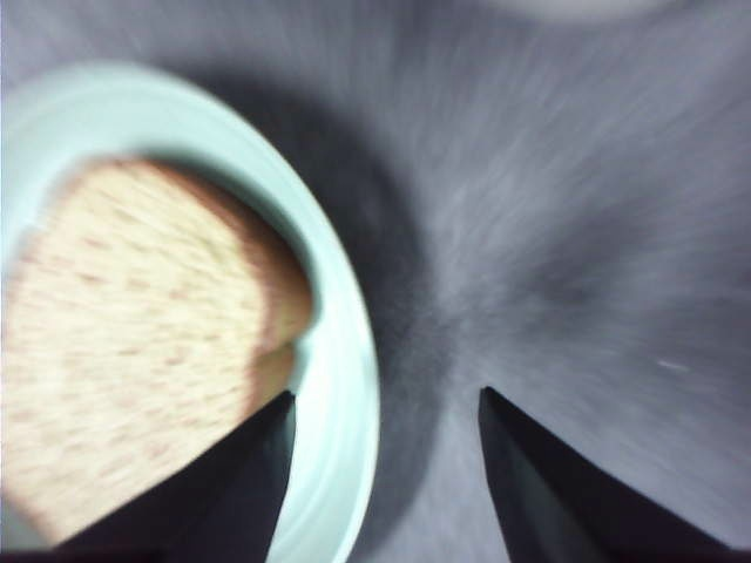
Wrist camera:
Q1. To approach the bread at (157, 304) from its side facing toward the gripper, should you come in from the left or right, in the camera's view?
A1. right

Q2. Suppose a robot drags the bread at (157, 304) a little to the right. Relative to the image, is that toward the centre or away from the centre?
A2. toward the centre

